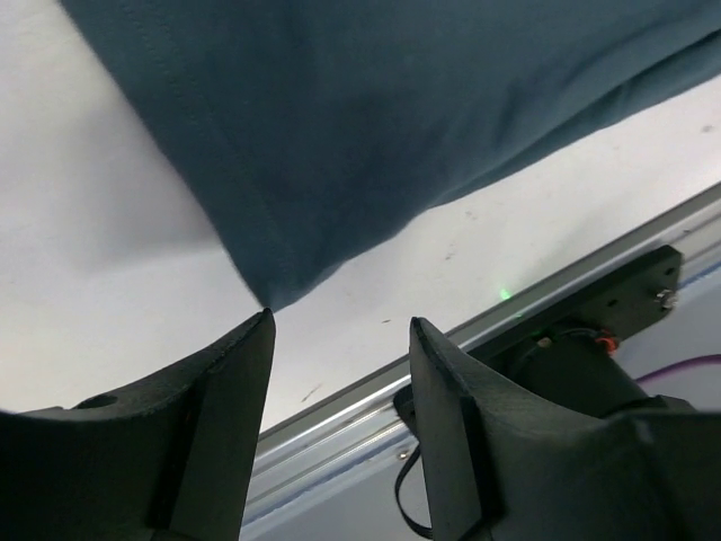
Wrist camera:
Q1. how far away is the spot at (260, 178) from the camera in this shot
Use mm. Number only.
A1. 157

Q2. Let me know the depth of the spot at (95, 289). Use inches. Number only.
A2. 6.6

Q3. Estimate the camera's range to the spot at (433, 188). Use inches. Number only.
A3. 6.9

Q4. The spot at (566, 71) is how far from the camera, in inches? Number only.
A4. 6.5

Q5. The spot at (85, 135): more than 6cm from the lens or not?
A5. Yes.

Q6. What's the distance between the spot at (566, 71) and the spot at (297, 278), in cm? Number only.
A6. 12.9

